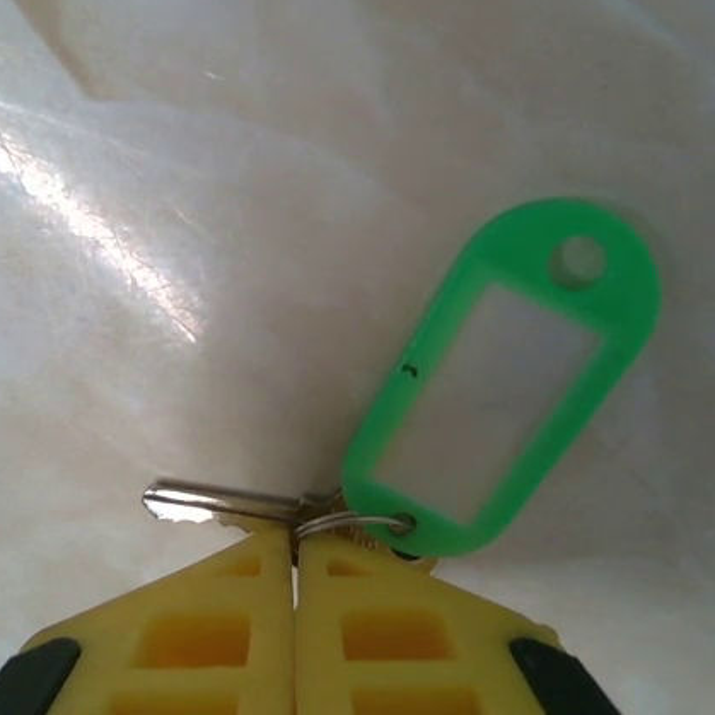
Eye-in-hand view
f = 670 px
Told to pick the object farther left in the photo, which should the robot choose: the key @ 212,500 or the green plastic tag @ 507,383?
the key
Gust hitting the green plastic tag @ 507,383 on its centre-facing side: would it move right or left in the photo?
right
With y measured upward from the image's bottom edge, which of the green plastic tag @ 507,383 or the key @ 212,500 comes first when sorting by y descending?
the green plastic tag
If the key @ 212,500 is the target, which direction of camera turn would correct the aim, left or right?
left
